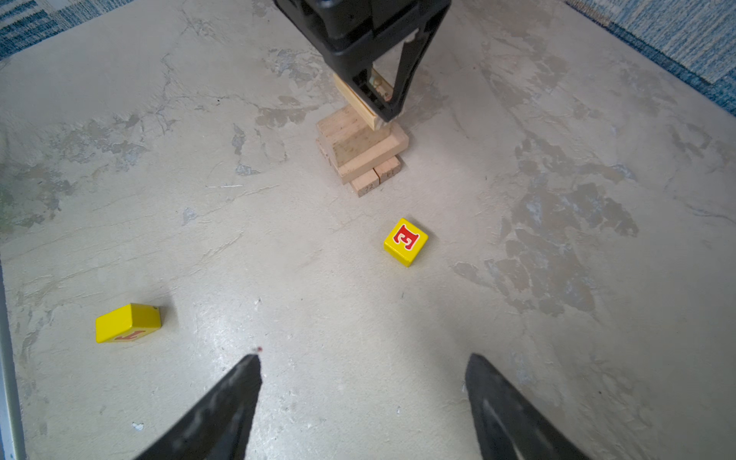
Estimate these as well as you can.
(1) With the yellow block at (131, 321) as the goal, is the required motion of the lettered yellow cube at (404, 242) to the left or to the right in the image?
Solution: Left
(2) Starting at the lettered yellow cube at (404, 242) in the picture, would you move down or up to reach the yellow block at (131, 321)?
Solution: Down
(3) Would the gripper's fingertips stop short of the yellow block at (131, 321) on a forward move of 200 millimeters? Reply YES or NO.
Solution: NO
